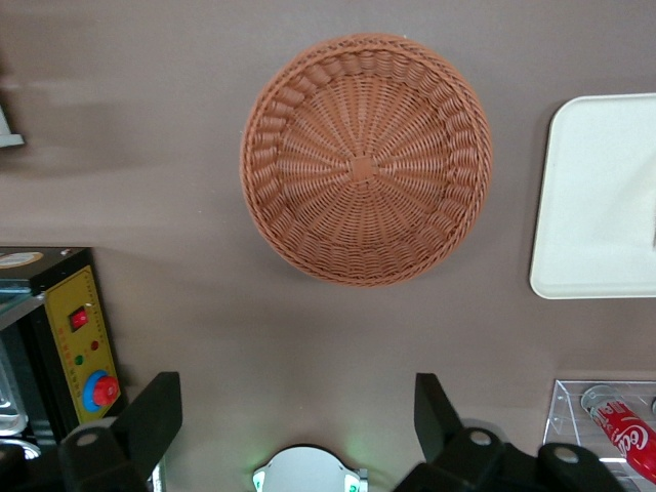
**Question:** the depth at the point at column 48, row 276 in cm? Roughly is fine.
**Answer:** 50 centimetres

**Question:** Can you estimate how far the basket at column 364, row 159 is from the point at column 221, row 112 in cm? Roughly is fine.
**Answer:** 19 centimetres

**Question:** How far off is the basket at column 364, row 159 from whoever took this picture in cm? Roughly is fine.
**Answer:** 50 centimetres

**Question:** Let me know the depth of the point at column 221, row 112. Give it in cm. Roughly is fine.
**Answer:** 50 centimetres

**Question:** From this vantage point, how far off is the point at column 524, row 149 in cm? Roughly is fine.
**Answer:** 50 centimetres

